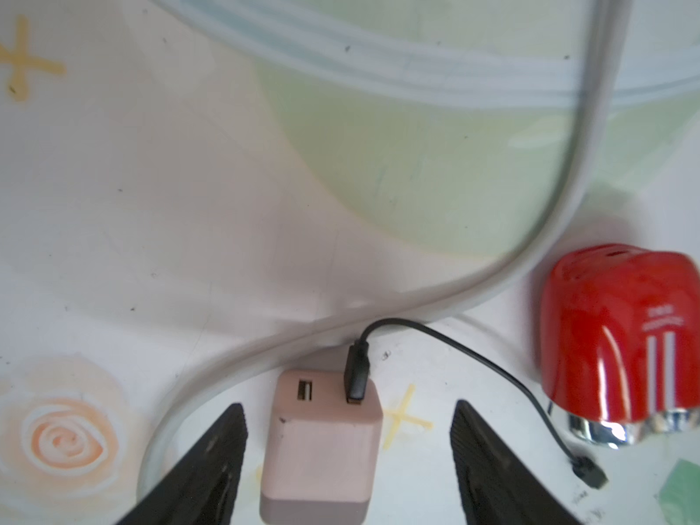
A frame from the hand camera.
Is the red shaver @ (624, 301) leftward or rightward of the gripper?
right
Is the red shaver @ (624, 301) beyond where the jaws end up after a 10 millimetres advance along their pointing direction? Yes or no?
yes
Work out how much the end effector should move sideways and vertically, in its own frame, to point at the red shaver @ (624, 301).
right: 97 millimetres; up: 27 millimetres
